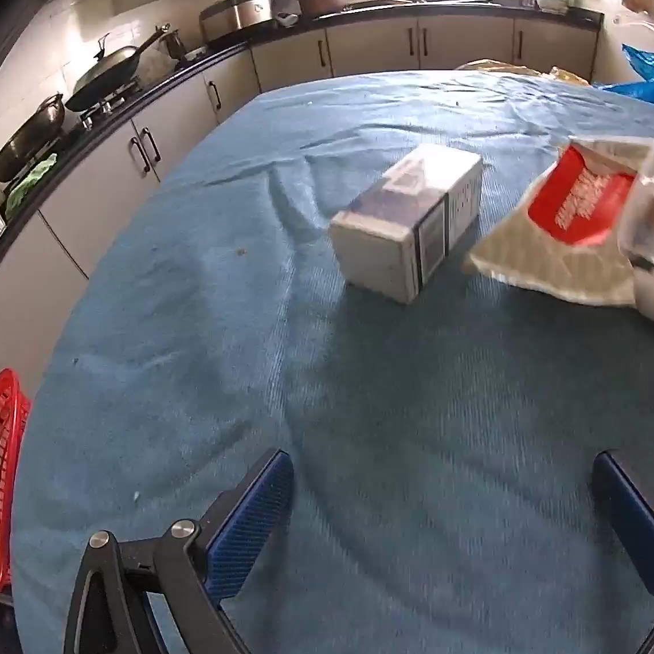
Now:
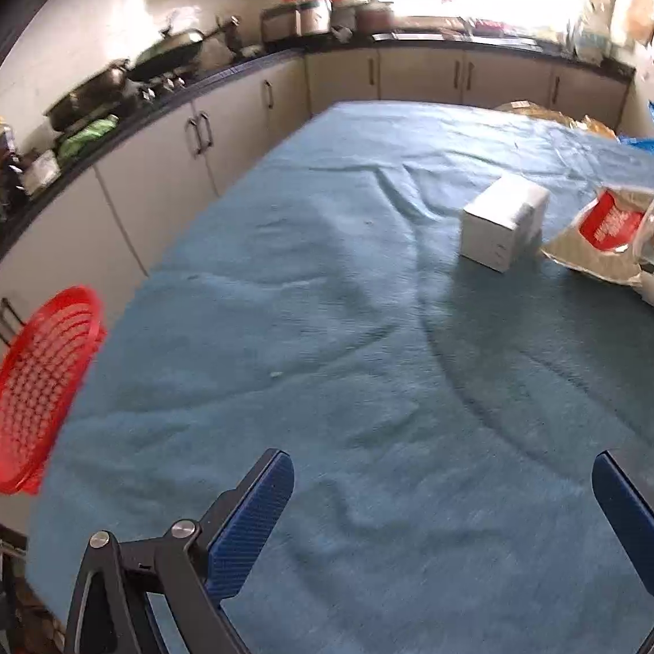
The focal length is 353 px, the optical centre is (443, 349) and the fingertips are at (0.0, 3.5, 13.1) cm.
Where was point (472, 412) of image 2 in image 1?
[351, 559]
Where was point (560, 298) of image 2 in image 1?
[501, 336]
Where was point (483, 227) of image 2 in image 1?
[360, 242]
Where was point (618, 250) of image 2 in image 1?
[594, 242]
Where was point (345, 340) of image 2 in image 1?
[196, 449]
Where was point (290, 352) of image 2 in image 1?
[146, 467]
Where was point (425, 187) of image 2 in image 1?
[324, 182]
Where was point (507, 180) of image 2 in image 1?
[417, 155]
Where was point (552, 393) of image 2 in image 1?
[480, 516]
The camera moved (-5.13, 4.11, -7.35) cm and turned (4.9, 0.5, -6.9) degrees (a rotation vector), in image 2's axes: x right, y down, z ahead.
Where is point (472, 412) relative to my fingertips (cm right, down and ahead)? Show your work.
Match in image 1: (351, 559)
Lens distortion: too large to triangulate
Depth ≈ 16.1 cm
Right of the camera = (x - centre x) × depth / focal length = (472 - 443) × 16.1 / 353 = 1.3 cm
Down from the camera = (y - centre y) × depth / focal length = (412 - 349) × 16.1 / 353 = 2.9 cm
From the fingertips = (right, down, depth) - fingertips = (1.3, 2.9, 16.1) - (0.0, 3.5, 13.1) = (1.3, -0.6, 3.0) cm
Is that point where the fingertips would close? no
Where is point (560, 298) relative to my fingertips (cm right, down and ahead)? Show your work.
Match in image 1: (501, 336)
Lens distortion: small
With the camera's turn undone = (501, 336) rotated by (-4.9, -0.5, 6.9) degrees = (497, 373)
Disparity in y = 373 - 298 = 75 px
Pixels from centre = 373 - 349 = 24 px
Depth = (focal length × move down - pixels from centre × move ahead) / disparity = (353 × 4.11 - 24 × (-7.35)) / 75 = (1450.83 - (-176.4)) / 75 = 1627.23 / 75 = 21.7 cm
Right of the camera ≈ 7.5 cm
Down from the camera ≈ -3.3 cm
From the fingertips = (right, down, depth) - fingertips = (7.5, -3.3, 21.7) - (0.0, 3.5, 13.1) = (7.5, -6.8, 8.6) cm
Is that point where the fingertips would close? no
